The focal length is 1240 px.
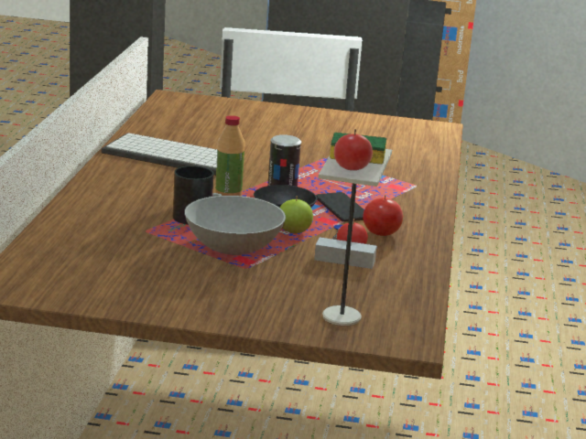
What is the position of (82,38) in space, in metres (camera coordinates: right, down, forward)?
(-0.726, -0.625, 4.269)

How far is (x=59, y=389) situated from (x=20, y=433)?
26.4 cm

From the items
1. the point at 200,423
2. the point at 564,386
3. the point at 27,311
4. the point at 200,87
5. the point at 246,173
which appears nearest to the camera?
the point at 27,311

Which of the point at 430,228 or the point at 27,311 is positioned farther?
the point at 430,228

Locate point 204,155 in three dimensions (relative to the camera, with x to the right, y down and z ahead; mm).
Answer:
(-204, -149, 2851)

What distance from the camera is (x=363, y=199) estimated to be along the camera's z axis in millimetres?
2702

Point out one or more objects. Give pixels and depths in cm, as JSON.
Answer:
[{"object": "can", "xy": [284, 160], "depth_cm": 265.0}, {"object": "bowl", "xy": [235, 220], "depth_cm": 247.5}]

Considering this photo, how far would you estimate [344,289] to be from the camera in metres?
2.135

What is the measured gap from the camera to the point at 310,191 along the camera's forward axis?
8.602 ft

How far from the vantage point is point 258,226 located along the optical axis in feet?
8.069

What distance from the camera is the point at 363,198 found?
271.3cm

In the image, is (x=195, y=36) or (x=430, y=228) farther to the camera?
(x=195, y=36)

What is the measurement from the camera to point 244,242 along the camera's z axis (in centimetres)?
232.0

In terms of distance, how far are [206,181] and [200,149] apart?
419 millimetres

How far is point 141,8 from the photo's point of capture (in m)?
4.198

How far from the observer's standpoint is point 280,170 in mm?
2660

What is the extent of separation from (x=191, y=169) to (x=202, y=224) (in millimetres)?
151

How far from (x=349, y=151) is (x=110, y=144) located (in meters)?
1.050
